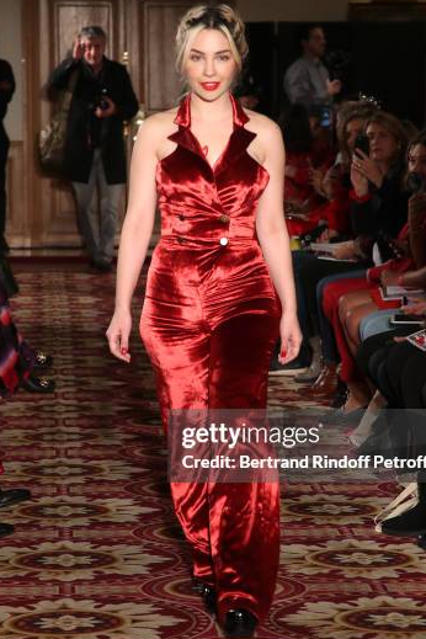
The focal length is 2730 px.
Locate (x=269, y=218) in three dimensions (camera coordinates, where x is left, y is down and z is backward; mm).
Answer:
(-157, -283, -7644)

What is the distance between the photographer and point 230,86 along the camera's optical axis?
7596 millimetres

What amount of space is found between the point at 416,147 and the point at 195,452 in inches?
206

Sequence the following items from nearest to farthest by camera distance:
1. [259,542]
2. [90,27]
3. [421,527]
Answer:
1. [259,542]
2. [421,527]
3. [90,27]

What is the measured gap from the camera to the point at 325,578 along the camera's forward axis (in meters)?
8.35

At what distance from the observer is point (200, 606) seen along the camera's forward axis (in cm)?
780

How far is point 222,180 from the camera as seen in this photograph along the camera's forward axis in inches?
294

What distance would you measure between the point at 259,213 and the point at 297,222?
9.00m

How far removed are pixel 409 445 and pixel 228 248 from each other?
2.83 metres

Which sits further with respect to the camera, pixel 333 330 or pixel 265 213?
pixel 333 330

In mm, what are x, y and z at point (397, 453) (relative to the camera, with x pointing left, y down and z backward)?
(-724, 528, -10723)

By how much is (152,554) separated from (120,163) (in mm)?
15460

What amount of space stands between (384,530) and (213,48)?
242 cm

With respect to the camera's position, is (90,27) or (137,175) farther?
(90,27)

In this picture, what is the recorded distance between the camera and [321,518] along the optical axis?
969 cm

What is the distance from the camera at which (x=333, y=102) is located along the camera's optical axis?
23.8 metres

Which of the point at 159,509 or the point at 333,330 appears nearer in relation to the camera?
the point at 159,509

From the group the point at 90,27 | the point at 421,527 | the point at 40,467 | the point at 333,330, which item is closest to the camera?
the point at 421,527

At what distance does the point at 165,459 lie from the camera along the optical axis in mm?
11296

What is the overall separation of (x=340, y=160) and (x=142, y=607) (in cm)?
810

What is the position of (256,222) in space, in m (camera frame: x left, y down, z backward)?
(-0.12, -0.27, -7.69)

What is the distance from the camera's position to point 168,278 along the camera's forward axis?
7.55 m

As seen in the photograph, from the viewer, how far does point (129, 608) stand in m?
7.76
